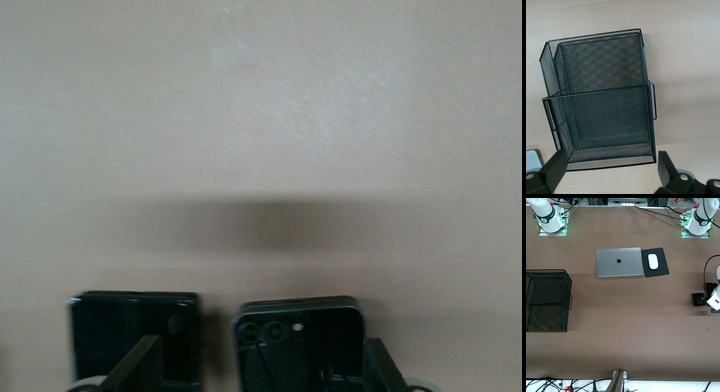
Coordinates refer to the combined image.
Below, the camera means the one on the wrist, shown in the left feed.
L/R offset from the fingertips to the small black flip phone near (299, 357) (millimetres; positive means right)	18
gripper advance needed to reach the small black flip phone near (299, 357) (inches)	0.7
